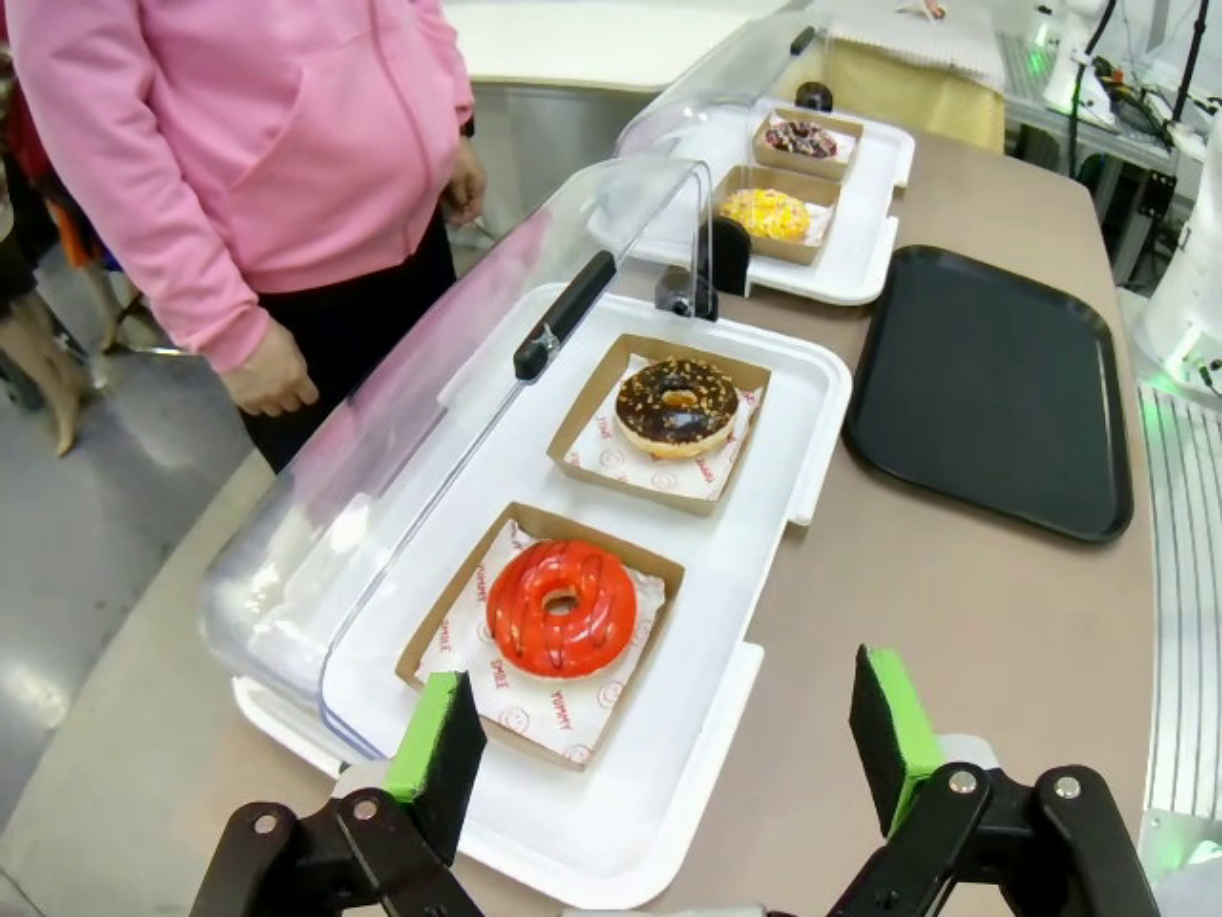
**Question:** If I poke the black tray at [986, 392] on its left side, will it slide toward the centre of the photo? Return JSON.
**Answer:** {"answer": "no"}

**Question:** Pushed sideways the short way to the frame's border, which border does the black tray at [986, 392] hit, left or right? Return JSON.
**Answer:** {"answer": "right"}

